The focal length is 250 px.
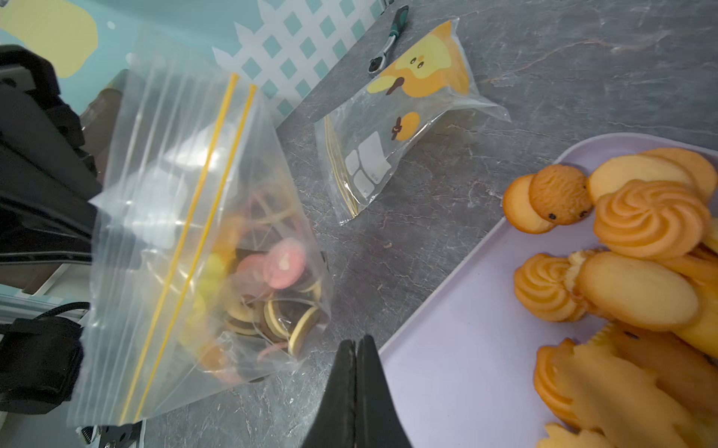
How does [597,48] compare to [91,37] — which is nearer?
[597,48]

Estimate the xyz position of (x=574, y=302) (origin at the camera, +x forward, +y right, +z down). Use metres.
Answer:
(0.152, 0.135, 0.049)

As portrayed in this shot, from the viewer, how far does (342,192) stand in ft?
1.04

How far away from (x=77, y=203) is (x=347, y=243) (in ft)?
0.71

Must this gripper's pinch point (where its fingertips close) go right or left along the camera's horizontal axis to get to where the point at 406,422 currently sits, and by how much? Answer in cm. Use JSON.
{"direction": "right", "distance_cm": 3.7}

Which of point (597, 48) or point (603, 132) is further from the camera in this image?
point (597, 48)

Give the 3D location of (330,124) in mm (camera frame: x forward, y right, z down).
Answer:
(373, -33, -128)

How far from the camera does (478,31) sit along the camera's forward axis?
1.103 ft

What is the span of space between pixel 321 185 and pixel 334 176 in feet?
0.14

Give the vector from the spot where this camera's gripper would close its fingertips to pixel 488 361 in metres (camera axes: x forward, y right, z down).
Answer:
(0.076, 0.092, 0.041)

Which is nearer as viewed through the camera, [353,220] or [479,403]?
[479,403]

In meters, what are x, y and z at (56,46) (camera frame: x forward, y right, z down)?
(0.385, -0.456, -0.243)

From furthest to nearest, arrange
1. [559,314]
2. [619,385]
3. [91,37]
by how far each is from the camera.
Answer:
[91,37]
[559,314]
[619,385]

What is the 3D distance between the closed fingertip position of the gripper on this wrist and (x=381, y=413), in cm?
3.4

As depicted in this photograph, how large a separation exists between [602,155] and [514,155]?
5.9 cm

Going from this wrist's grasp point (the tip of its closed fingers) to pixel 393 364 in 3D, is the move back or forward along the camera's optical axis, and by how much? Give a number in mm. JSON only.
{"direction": "forward", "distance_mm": 105}

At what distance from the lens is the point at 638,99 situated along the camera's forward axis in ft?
0.65

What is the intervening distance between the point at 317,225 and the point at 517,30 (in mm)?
328

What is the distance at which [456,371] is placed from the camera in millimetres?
178

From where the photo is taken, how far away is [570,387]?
130mm

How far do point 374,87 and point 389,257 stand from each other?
0.665ft

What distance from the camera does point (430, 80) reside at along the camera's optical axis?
248mm

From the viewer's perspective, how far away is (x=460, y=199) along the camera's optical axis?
0.24 m

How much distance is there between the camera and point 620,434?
0.12m

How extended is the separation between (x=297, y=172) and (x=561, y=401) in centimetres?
38.2

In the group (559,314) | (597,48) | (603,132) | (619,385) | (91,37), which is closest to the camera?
(619,385)

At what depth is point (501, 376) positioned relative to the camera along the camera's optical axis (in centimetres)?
16.4
